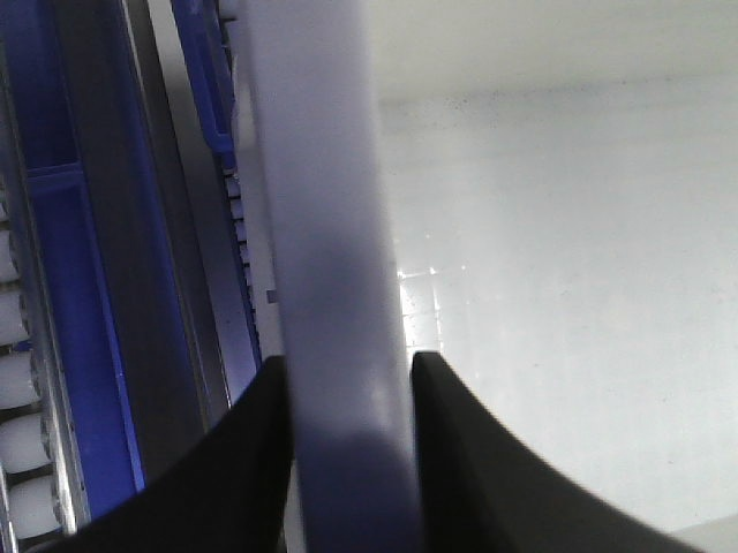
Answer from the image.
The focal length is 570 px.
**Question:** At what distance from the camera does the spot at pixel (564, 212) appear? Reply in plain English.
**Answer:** Approximately 298 millimeters.

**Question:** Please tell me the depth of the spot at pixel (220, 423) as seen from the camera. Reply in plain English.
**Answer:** It's roughly 89 millimeters from the lens.

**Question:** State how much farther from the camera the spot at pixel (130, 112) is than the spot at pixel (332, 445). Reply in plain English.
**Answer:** Approximately 239 millimeters.

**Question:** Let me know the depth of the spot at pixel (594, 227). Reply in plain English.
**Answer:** Around 301 millimeters.

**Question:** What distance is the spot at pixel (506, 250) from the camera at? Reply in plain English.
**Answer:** 290 millimeters or so.

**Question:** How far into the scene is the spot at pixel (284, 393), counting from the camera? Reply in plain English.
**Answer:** Approximately 98 millimeters.

